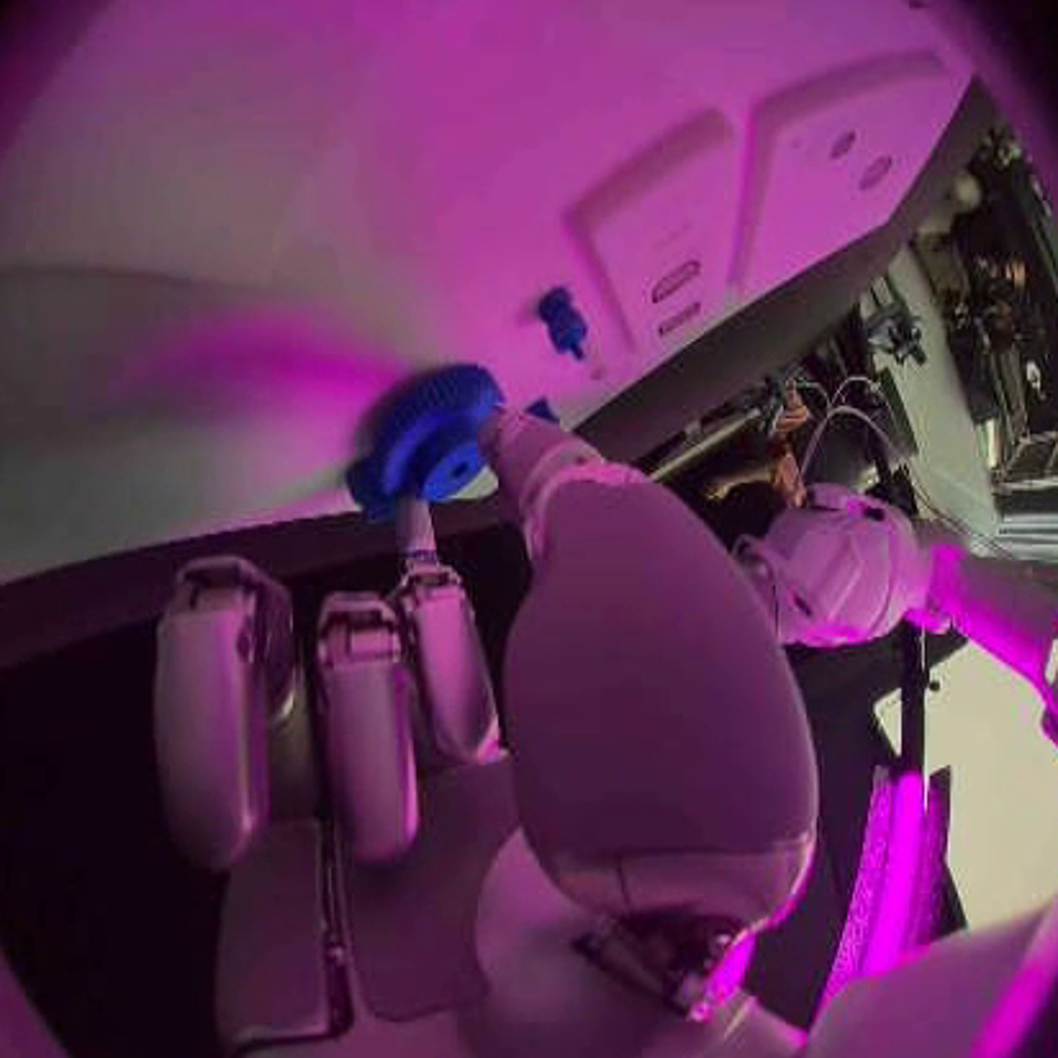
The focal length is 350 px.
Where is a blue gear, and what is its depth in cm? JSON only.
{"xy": [427, 445], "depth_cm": 13.0}
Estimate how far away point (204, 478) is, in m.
0.09
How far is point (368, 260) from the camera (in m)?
0.07
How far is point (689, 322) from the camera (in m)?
0.16
